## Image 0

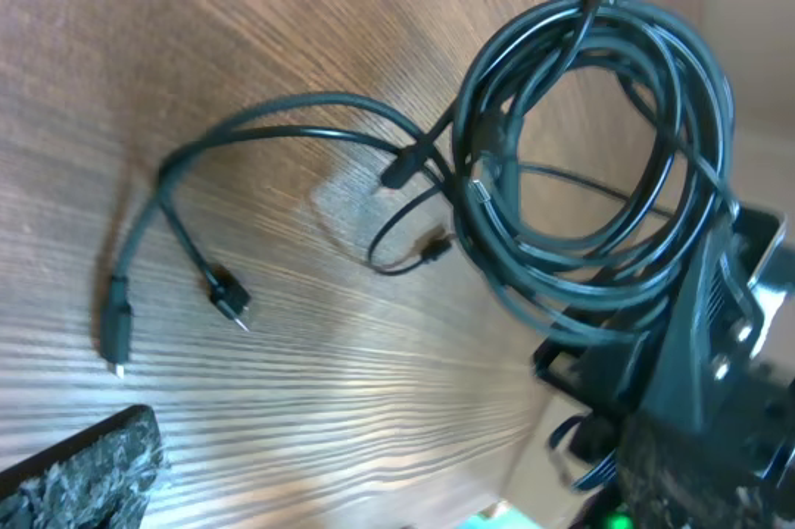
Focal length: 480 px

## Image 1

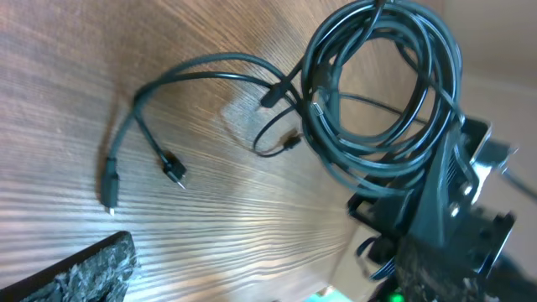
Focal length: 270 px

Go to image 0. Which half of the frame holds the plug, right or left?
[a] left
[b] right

[a] left

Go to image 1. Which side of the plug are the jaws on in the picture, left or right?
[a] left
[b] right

[b] right

